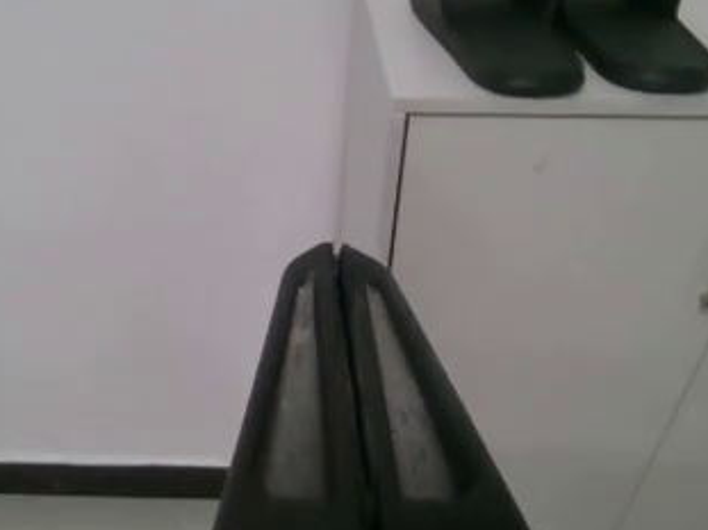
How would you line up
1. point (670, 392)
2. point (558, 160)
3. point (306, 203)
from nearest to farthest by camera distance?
1. point (558, 160)
2. point (670, 392)
3. point (306, 203)

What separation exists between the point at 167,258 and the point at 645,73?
1.548 ft

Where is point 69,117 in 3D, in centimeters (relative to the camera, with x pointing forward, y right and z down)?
(62.6, -24.9, -12.9)

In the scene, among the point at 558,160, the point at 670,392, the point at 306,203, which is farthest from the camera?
the point at 306,203

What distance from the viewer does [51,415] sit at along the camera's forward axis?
0.834 meters

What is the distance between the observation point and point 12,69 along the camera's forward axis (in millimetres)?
598

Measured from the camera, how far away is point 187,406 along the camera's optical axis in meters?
0.841

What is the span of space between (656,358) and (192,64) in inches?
16.42

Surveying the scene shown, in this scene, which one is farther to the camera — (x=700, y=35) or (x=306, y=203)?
(x=306, y=203)

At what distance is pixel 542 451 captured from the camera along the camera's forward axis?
0.554 meters

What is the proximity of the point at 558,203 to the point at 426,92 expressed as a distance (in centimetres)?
10.2

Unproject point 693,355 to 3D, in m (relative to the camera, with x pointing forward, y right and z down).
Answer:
(0.508, 0.220, 0.061)

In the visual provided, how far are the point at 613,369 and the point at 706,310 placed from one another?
0.221 ft

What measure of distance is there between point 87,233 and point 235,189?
15.2 cm

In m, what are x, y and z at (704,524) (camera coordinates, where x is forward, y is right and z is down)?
(0.628, 0.286, 0.214)

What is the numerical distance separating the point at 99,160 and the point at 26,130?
0.067 m

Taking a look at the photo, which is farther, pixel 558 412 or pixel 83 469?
pixel 83 469

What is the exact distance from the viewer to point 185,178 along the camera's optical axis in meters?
0.671

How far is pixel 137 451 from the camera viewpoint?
2.896 ft

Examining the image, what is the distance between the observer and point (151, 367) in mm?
803

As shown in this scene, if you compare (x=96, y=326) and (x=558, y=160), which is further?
(x=96, y=326)

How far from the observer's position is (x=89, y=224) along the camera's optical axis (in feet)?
2.258

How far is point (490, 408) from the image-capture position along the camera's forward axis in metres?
0.520
